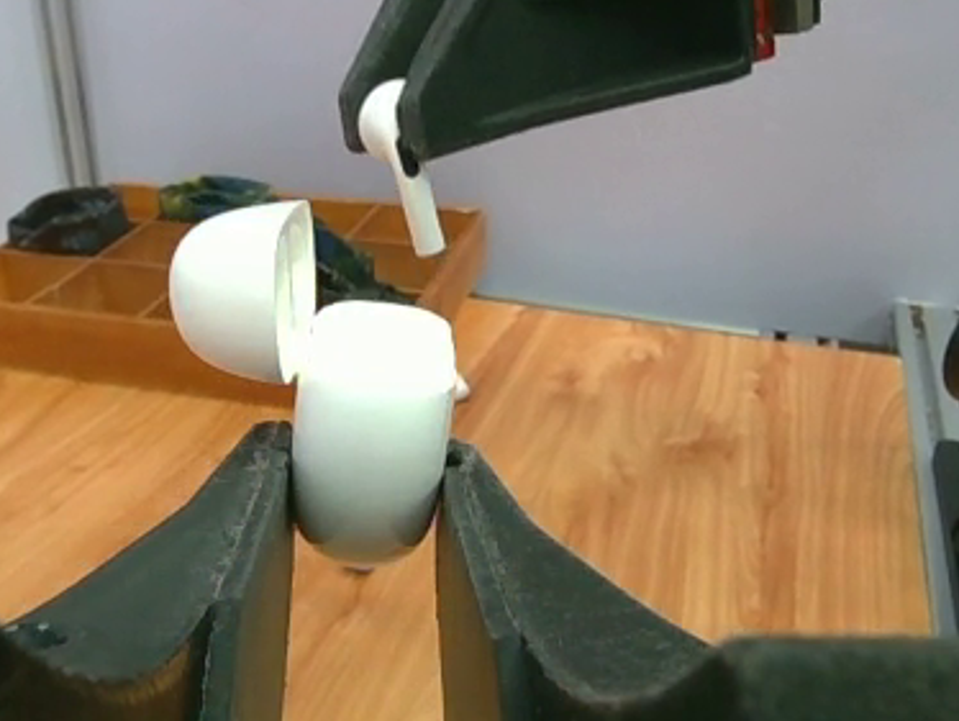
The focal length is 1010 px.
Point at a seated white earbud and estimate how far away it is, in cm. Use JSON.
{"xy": [373, 365], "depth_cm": 12.1}
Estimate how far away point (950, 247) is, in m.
0.726
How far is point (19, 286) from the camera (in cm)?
75.3
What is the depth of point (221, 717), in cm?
7.9
